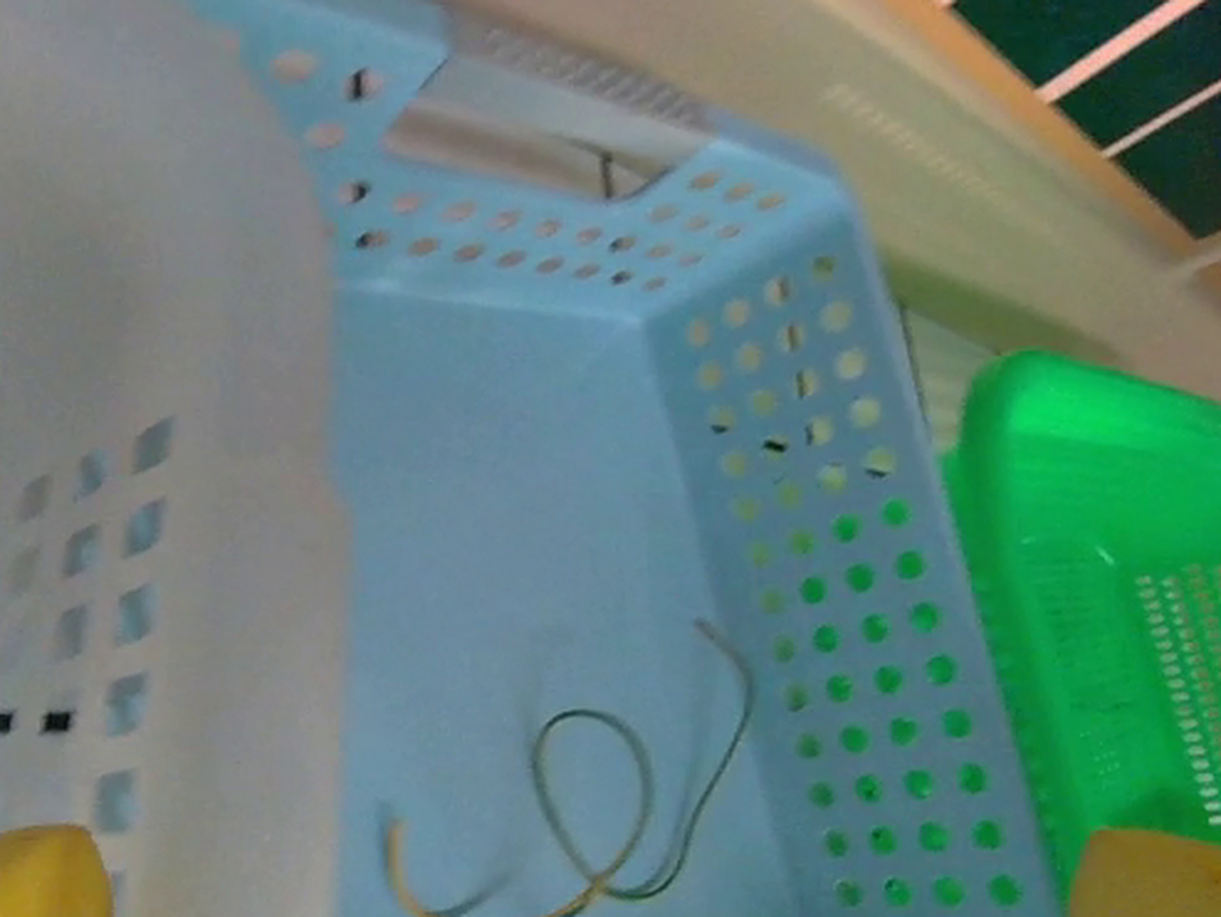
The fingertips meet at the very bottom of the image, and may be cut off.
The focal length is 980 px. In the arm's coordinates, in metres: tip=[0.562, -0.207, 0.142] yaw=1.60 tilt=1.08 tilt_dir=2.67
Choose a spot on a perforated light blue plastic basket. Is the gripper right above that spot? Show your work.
Perforated light blue plastic basket: pixel (824, 540)
Spot straight below the gripper: (122, 910)
Offset right in the picture ≈ 0.165 m
Offset up in the picture ≈ 0.106 m
Picture right, in the arm's axes = (cos(yaw), sin(yaw)) = (cos(1.60), sin(1.60)) = (-0.029, 1.000)
Picture up, in the arm's axes = (-sin(yaw), cos(yaw)) = (-1.000, -0.029)
Move = offset right × picture right + offset up × picture up = 0.165 × (-0.029, 1.000) + 0.106 × (-1.000, -0.029) = (-0.111, 0.162) m
Target = tip + move = (0.562, -0.207) + (-0.111, 0.162) = (0.451, -0.045) m
Length of the move = √((-0.111)² + 0.162²) = 0.196 m
Lined up (within 0.02 m)? 0.196 ≥ 0.02, so no
